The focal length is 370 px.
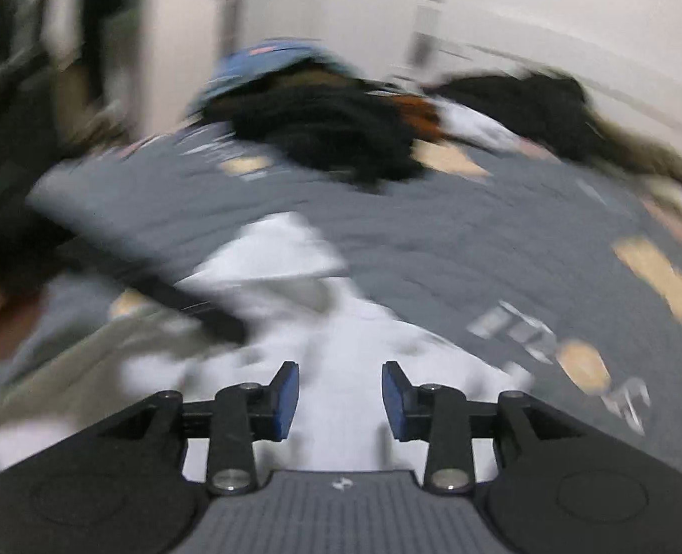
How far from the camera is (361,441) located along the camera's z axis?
208 millimetres

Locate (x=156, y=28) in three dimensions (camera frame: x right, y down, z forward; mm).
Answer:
(-951, -1288, 1435)

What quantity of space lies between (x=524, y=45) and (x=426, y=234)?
5.054ft

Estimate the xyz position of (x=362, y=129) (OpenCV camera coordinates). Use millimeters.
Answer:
(30, -213, 510)

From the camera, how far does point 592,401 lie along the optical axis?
251 millimetres

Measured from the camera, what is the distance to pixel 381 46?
1841 millimetres

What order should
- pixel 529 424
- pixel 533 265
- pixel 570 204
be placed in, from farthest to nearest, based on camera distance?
1. pixel 570 204
2. pixel 533 265
3. pixel 529 424

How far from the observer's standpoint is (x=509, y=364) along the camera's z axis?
280 mm

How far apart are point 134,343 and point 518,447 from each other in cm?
26.3

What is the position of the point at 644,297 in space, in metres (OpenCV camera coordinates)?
(0.427, 0.027, 0.396)

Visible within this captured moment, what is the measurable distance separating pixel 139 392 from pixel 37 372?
0.310 feet

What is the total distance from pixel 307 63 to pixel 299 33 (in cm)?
131.1

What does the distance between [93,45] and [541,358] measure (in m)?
2.132

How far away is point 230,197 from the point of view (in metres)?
0.446

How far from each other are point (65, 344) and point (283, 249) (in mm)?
212

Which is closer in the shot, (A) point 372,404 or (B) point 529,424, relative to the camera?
(B) point 529,424

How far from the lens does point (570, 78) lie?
3.420 feet

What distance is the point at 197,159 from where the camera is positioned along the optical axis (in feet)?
1.776

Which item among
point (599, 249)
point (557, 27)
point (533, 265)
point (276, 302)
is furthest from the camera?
point (557, 27)

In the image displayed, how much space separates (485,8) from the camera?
1.364 meters

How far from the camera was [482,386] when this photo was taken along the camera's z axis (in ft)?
0.807

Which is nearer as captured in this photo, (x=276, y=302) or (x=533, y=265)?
(x=276, y=302)

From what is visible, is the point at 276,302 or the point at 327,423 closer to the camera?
the point at 327,423
